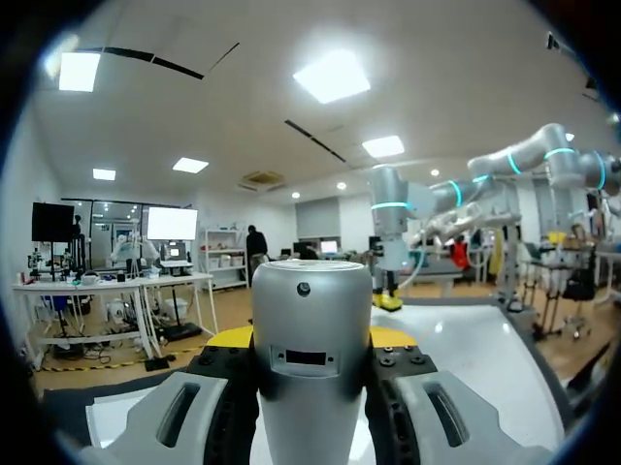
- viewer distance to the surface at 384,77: 60in
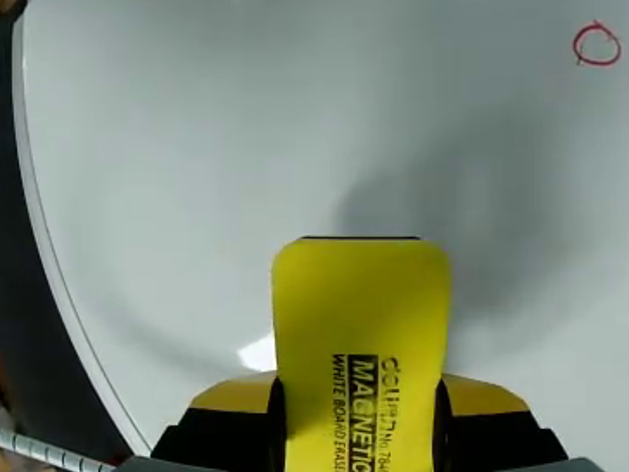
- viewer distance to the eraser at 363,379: 4in
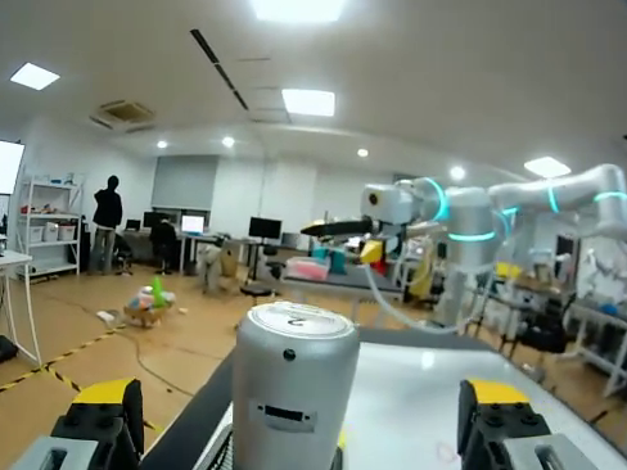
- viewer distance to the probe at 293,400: 3in
